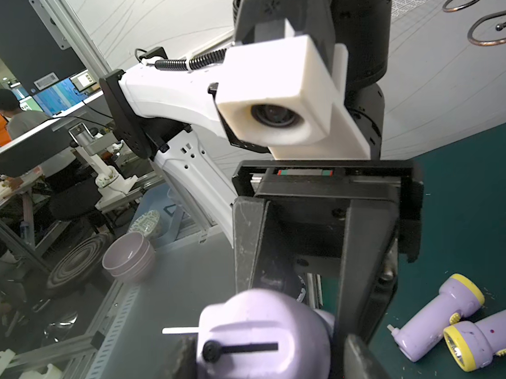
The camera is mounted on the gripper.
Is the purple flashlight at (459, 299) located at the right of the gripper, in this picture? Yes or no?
yes
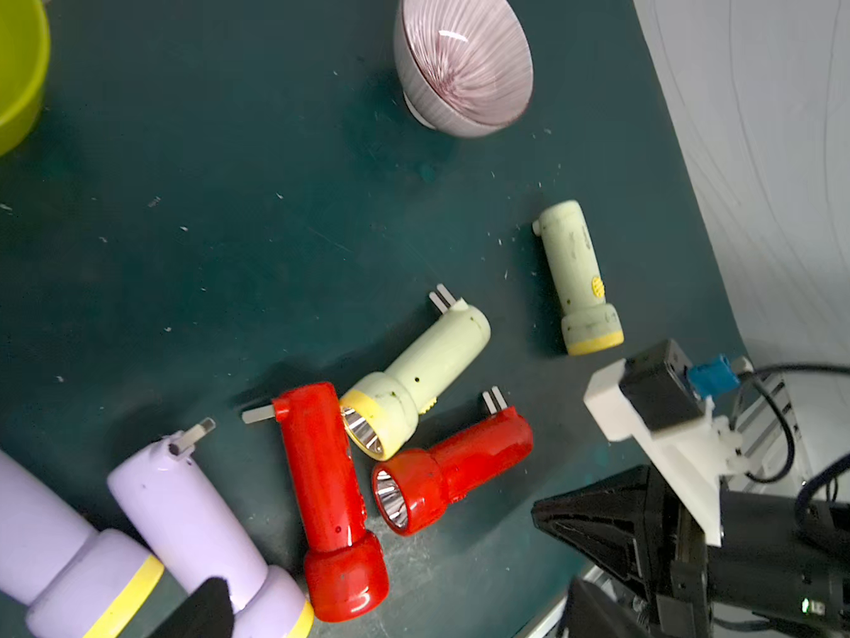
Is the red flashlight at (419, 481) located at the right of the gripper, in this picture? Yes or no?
yes
